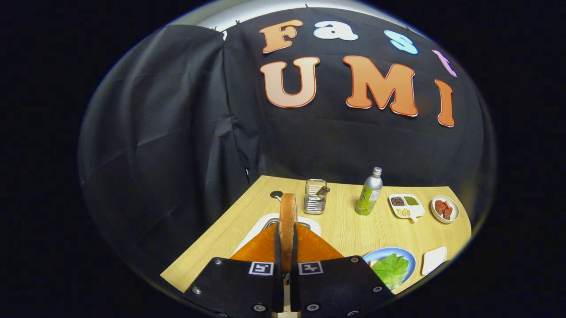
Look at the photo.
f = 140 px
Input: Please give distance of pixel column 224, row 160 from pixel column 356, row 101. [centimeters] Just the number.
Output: 79.2
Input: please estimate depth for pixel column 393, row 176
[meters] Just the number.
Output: 0.614
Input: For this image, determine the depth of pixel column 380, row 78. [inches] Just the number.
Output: 16.9
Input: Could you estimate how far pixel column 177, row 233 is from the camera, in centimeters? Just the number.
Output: 51.4
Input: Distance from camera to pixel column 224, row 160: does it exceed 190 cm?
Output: Nope
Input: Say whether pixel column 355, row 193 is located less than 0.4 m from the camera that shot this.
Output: Nope
